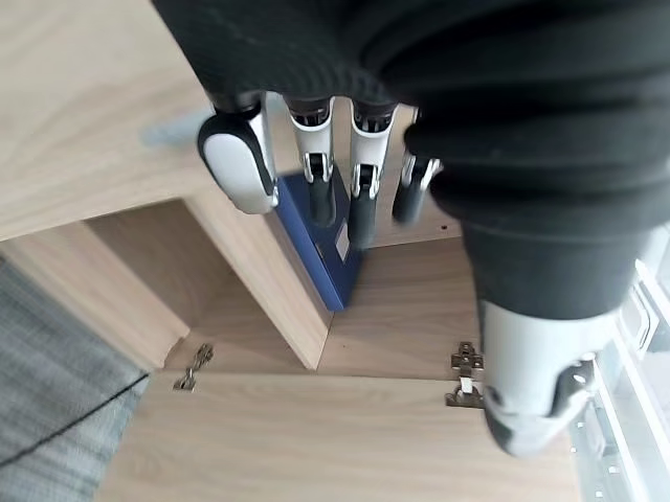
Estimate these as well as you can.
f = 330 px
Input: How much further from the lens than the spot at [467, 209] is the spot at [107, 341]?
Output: ~58.1 cm
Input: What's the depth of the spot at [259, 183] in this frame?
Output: ~11.6 cm
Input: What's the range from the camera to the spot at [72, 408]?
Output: ~62.2 cm
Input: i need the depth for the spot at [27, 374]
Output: ~56.5 cm
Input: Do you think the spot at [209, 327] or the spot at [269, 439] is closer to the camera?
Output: the spot at [269, 439]
